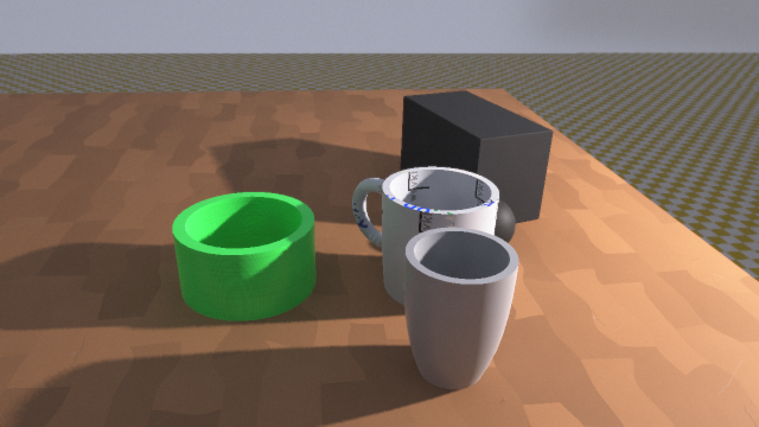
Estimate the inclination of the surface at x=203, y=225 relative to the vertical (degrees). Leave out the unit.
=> 0
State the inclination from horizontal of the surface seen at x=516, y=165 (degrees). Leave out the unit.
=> 90
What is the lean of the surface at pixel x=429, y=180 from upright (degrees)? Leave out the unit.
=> 0
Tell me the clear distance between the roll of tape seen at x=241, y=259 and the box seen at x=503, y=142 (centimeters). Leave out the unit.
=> 13.9
